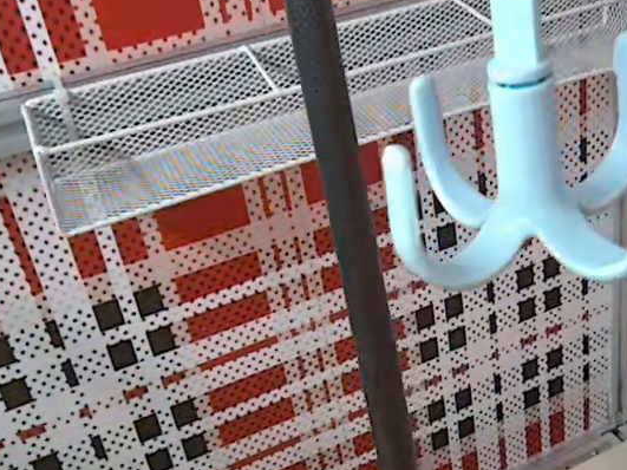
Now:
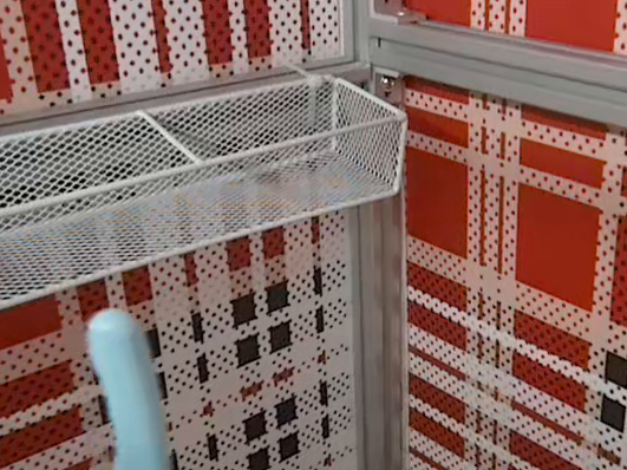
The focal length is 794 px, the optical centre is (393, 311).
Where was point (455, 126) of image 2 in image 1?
out of view
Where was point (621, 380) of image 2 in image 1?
out of view
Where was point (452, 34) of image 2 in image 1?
out of view
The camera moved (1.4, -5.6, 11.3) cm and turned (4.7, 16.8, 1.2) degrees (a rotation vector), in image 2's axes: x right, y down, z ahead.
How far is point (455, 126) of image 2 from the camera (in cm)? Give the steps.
Same point in image 1: out of view, so can't triangulate
Depth ≈ 56.8 cm
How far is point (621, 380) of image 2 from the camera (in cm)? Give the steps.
Same point in image 1: out of view, so can't triangulate
Depth ≈ 53.4 cm
